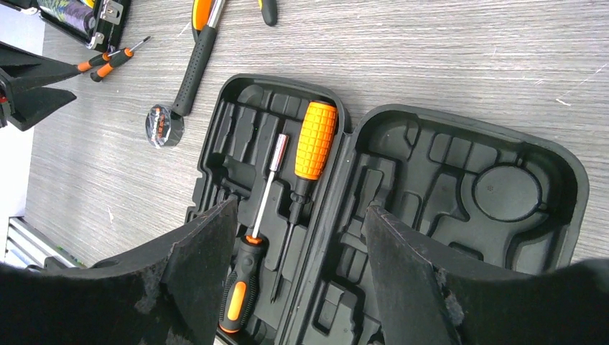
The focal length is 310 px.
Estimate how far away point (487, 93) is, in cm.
21.8
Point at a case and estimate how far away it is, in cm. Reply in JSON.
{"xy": [480, 183], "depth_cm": 20.2}
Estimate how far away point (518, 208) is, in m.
0.19
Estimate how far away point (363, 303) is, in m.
0.24
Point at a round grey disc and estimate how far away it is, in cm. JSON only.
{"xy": [506, 188], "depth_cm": 19.4}
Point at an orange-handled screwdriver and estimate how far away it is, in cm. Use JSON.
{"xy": [316, 138], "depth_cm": 24.9}
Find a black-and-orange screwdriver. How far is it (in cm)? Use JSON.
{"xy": [123, 55], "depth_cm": 44.1}
